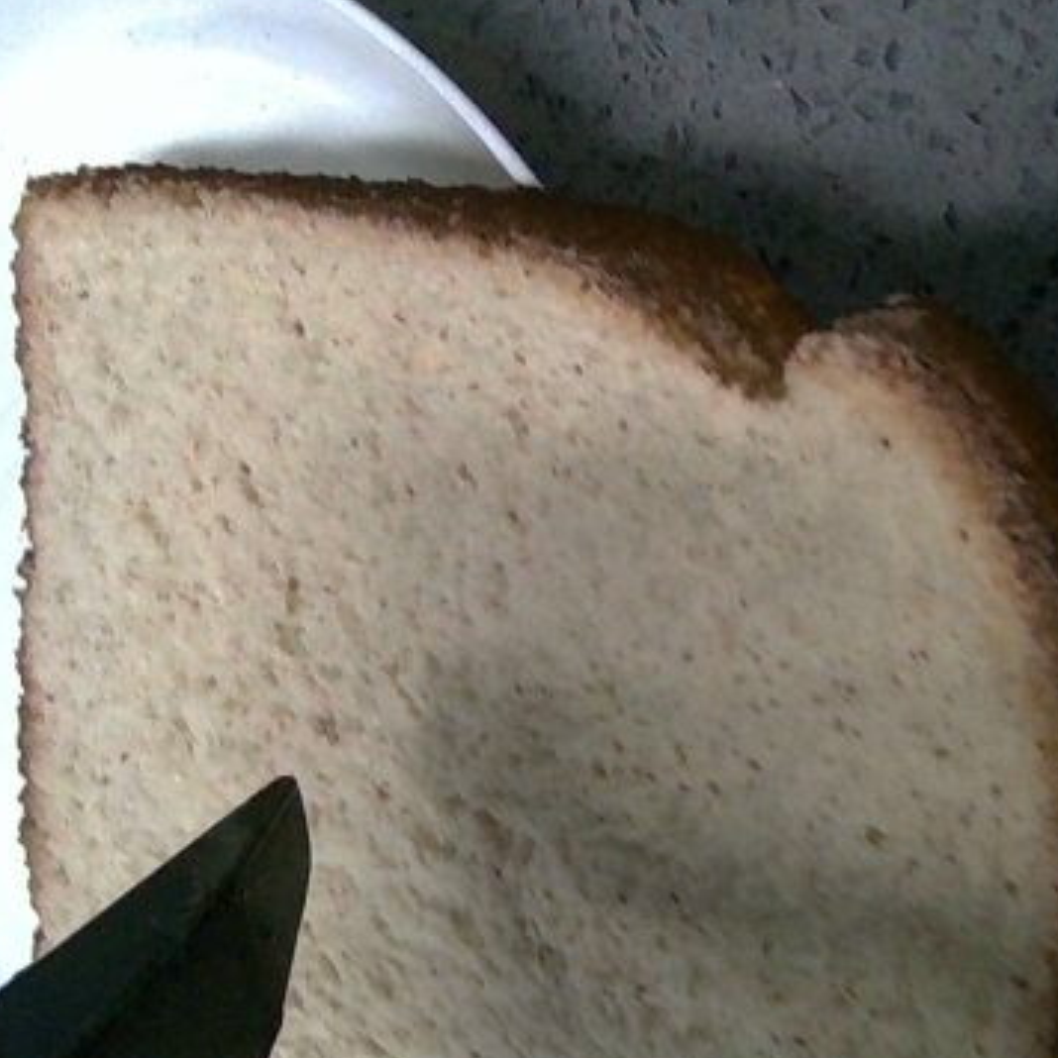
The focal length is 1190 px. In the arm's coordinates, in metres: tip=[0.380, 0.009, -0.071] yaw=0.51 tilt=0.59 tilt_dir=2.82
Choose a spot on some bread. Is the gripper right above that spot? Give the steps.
Bread: at (664, 619)
Where the gripper would land: (769, 811)
Gap right in the picture: about -0.009 m
Gap up in the picture: about 0.017 m
Picture right, in the arm's axes = (cos(yaw), sin(yaw)) = (cos(0.51), sin(0.51)) = (0.873, 0.488)
Picture up, in the arm's axes = (-sin(yaw), cos(yaw)) = (-0.488, 0.873)
Move = gap right * picture right + gap up * picture up = -0.009 * (0.873, 0.488) + 0.017 * (-0.488, 0.873) = (-0.016, 0.010) m
Target = tip + move = (0.380, 0.009) + (-0.016, 0.010) = (0.364, 0.019) m
Length of the move = sqrt((-0.016)^2 + 0.010^2) = 0.019 m
Lined up (within 0.02 m)? 0.019 < 0.02, so yes
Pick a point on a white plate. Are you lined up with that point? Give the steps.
White plate: at (4, 49)
Where the gripper would land: (769, 811)
Gap right in the picture: about -0.107 m
Gap up in the picture: about 0.078 m
Picture right, in the arm's axes = (cos(yaw), sin(yaw)) = (cos(0.51), sin(0.51)) = (0.873, 0.488)
Picture up, in the arm's axes = (-sin(yaw), cos(yaw)) = (-0.488, 0.873)
Move = gap right * picture right + gap up * picture up = -0.107 * (0.873, 0.488) + 0.078 * (-0.488, 0.873) = (-0.131, 0.016) m
Target = tip + move = (0.380, 0.009) + (-0.131, 0.016) = (0.249, 0.025) m
Length of the move = sqrt((-0.131)^2 + 0.016^2) = 0.132 m
Lined up (within 0.02 m)? 0.132 >= 0.02, so no
